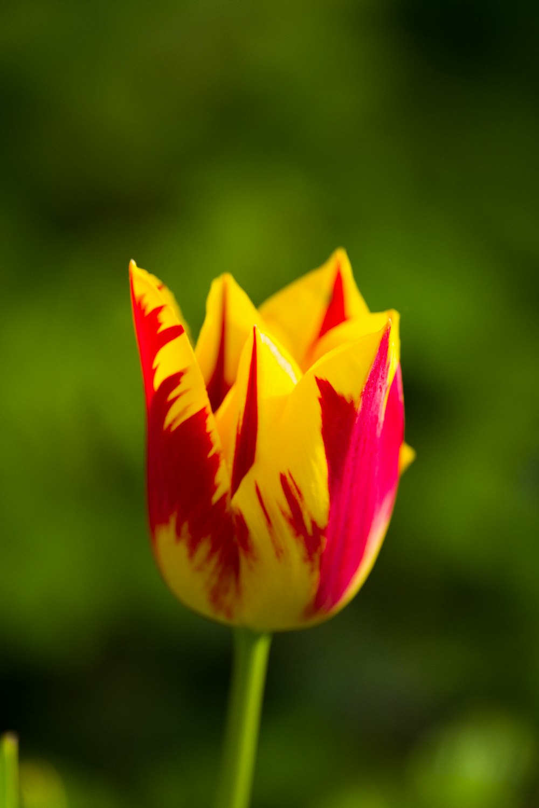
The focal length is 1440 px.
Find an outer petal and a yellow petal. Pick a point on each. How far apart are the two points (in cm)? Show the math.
Outer petal: at (184, 463), depth ≈ 22.7 cm
Yellow petal: at (305, 492), depth ≈ 22.2 cm
Difference in the image plane ≈ 2.0 cm
Depth difference = 22.7 - 22.2 = 0.5 cm
Straight-line distance = √(difference in the image plane² + depth difference²) = √(2.0² + 0.5²) = 2.1 cm
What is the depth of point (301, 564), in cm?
22.6
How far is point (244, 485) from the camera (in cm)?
22.6
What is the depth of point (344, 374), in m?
0.215
